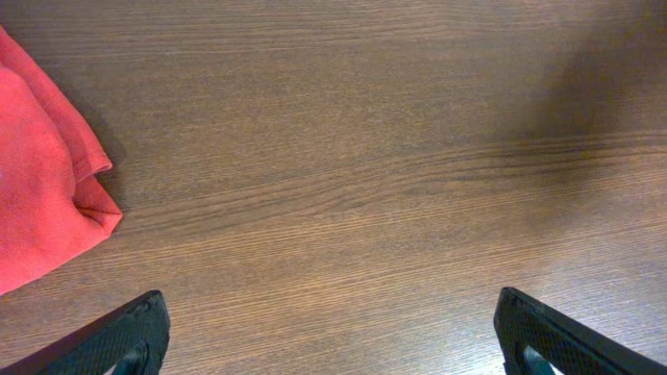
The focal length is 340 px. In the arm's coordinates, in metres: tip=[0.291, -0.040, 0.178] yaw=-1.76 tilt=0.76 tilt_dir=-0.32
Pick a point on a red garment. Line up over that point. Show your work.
Red garment: at (60, 215)
Where the gripper would land: (303, 297)
Error right in the image: about -0.177 m
Error up in the image: about 0.054 m
Image right, in the arm's axes = (cos(yaw), sin(yaw)) = (cos(-1.76), sin(-1.76)) = (-0.188, -0.982)
Image up, in the arm's axes = (-sin(yaw), cos(yaw)) = (0.982, -0.188)
Move = error right * image right + error up * image up = -0.177 * (-0.188, -0.982) + 0.054 * (0.982, -0.188) = (0.086, 0.164) m
New position = tip + move = (0.291, -0.040) + (0.086, 0.164) = (0.377, 0.124) m
Distance to move = sqrt(0.086^2 + 0.164^2) = 0.185 m
Lined up before the move (within 0.02 m)? 0.185 >= 0.02, so no
